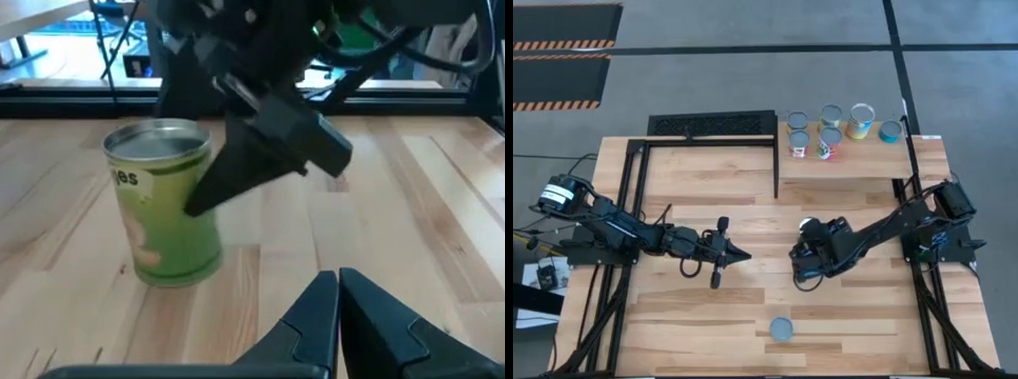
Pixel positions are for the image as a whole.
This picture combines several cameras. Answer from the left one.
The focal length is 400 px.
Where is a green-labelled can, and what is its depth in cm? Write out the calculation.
Location: (167, 207)
Edges: (151, 119), (193, 280)
Size in pixels = sqrt((193 - 151)**2 + (280 - 119)**2) = 166 px
Real size ~ 11.2 cm
Depth = focal length * real size / size in pixels = 400 * 11.2 / 166 = 27.0 cm
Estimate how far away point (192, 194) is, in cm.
24.8
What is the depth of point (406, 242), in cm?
32.9
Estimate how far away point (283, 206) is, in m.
0.371
